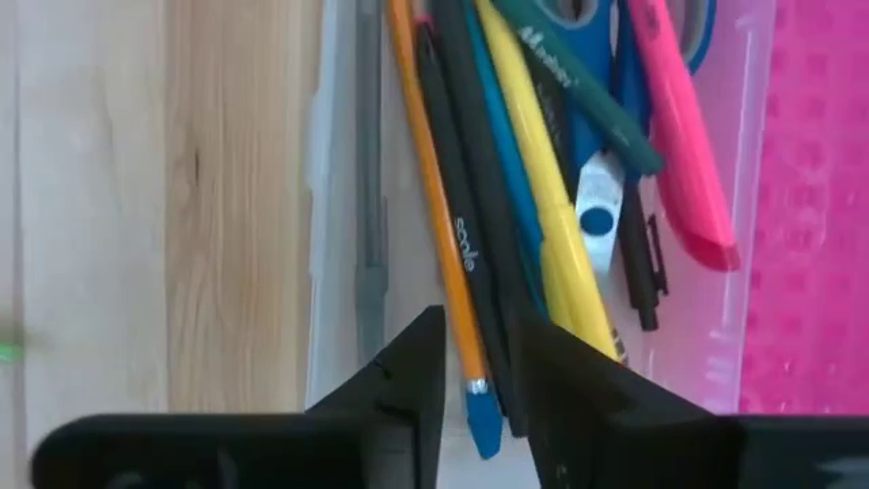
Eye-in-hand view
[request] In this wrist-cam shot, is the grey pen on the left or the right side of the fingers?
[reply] left
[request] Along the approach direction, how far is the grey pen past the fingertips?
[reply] 4.7 cm
